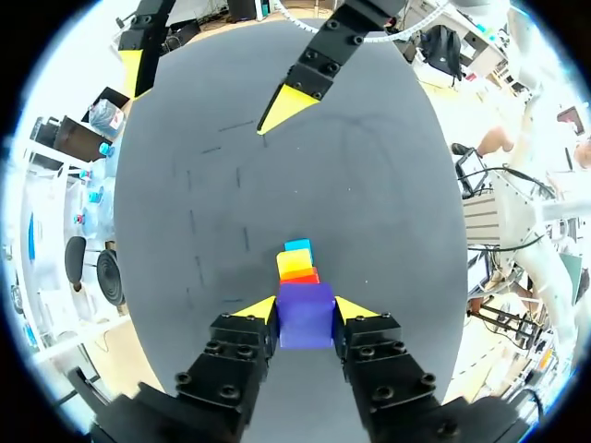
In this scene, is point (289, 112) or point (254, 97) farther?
point (254, 97)

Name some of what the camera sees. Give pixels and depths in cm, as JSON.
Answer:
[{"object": "purple cube", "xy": [307, 316], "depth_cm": 9.6}]

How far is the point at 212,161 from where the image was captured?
267 millimetres

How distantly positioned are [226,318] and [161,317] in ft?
1.012

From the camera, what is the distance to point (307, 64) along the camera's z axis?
69 millimetres

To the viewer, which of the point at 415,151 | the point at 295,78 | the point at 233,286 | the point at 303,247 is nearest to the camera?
the point at 295,78

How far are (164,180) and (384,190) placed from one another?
35.9 centimetres

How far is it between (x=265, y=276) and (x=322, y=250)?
0.286 feet

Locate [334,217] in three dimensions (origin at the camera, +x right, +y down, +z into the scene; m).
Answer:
(0.042, -0.012, 0.268)

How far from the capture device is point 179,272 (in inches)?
10.06

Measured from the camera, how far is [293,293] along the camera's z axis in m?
0.110

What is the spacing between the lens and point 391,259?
26.7cm

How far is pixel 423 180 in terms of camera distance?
0.905 feet

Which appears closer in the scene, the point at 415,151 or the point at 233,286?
the point at 233,286

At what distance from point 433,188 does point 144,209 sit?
505 millimetres

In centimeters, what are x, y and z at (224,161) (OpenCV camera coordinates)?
(-12.1, -9.8, 26.7)

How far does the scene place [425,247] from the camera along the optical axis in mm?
270

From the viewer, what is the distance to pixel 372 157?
275 mm
